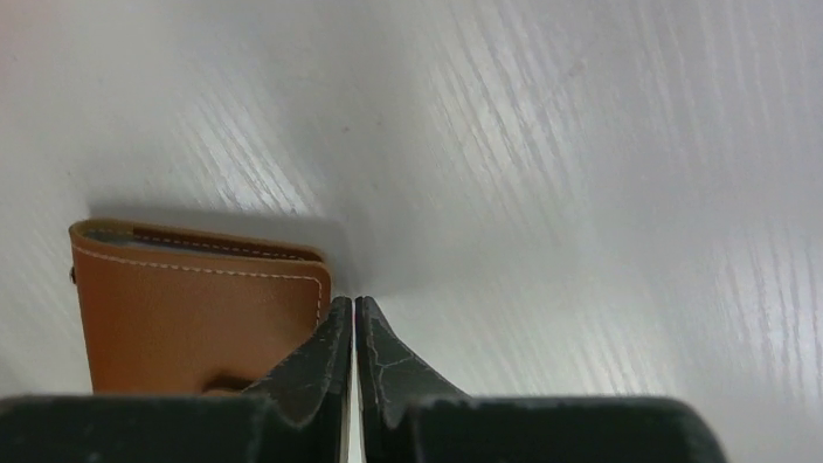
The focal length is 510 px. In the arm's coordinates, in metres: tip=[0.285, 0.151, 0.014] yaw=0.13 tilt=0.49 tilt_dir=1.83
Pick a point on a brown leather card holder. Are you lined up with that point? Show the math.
Brown leather card holder: pixel (203, 302)
Going straight down, the gripper lands at: (354, 291)
Offset right in the image ≈ -0.041 m
Offset up in the image ≈ 0.004 m
Image right, in the arm's axes = (cos(yaw), sin(yaw)) = (cos(0.13), sin(0.13)) = (0.992, 0.130)
Image up, in the arm's axes = (-sin(yaw), cos(yaw)) = (-0.130, 0.992)
Move = offset right · image right + offset up · image up = -0.041 · (0.992, 0.130) + 0.004 · (-0.130, 0.992) = (-0.041, -0.001) m
New position = tip + move = (0.285, 0.151) + (-0.041, -0.001) = (0.244, 0.150) m
Length of the move = √((-0.041)² + (-0.001)²) = 0.041 m
Lined up (within 0.02 m)? 0.041 ≥ 0.02, so no
